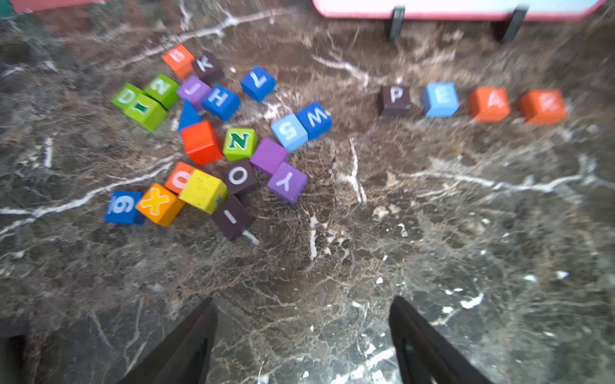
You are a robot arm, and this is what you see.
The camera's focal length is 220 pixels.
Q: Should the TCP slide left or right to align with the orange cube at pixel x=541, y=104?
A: right
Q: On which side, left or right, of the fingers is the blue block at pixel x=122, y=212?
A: left
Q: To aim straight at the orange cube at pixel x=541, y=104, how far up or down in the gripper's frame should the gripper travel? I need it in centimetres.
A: up 5.7 cm
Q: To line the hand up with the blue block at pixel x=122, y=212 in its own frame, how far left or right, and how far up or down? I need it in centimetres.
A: left 17.5 cm and down 2.8 cm
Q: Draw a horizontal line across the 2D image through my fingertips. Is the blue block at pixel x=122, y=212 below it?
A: no
